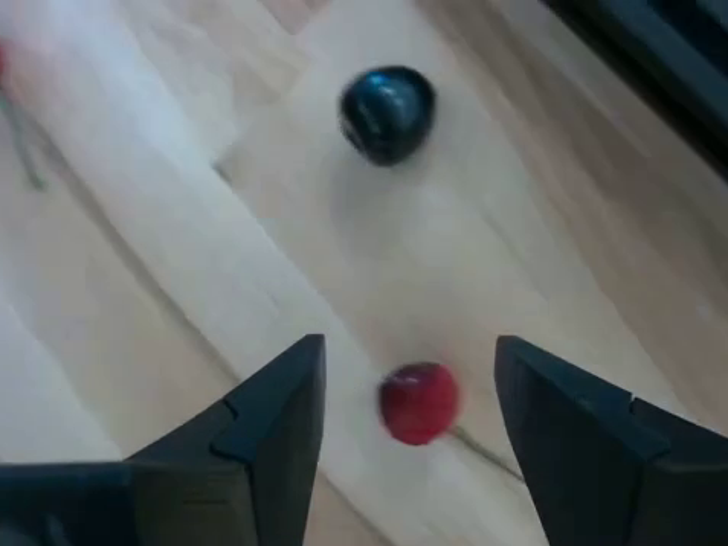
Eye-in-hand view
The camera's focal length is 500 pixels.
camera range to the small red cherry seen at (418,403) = 4.9 in
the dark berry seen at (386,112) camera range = 4.7 in
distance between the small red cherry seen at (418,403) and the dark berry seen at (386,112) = 2.8 in
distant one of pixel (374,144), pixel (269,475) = pixel (374,144)
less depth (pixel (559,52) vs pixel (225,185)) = pixel (559,52)
